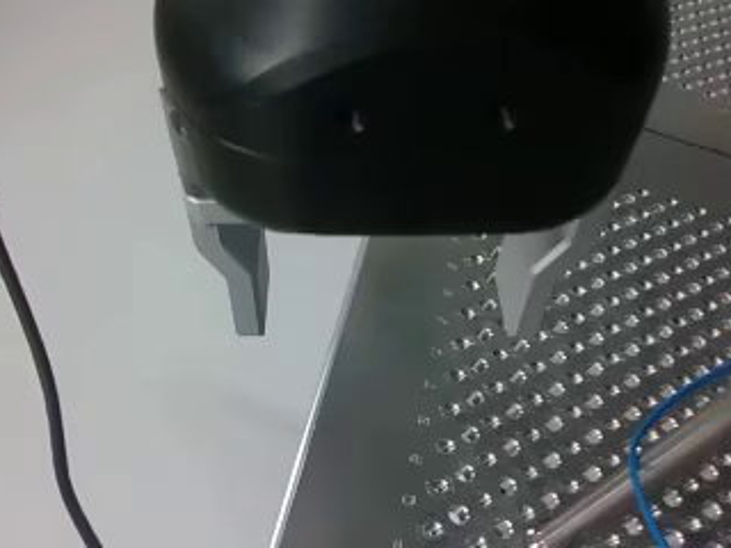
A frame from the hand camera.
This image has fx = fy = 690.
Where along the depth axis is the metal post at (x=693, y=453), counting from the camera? 21.9 cm
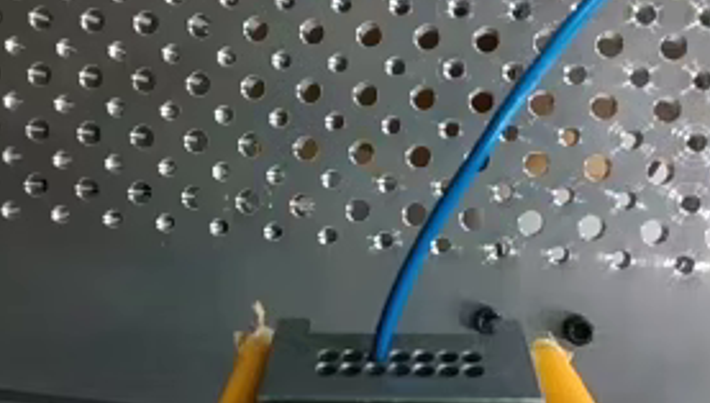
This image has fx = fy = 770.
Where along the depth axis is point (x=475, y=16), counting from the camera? 26.2 cm
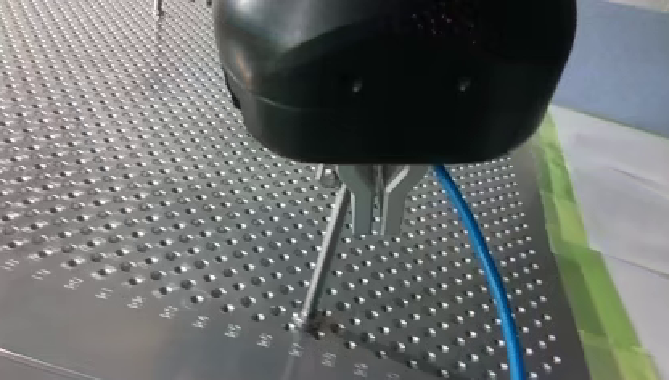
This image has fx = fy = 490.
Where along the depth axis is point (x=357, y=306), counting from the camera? 32.9 cm
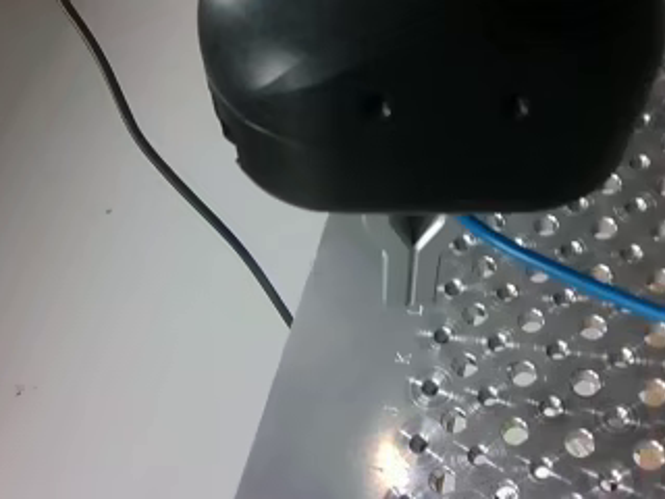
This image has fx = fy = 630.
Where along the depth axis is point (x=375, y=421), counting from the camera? 22.3 cm
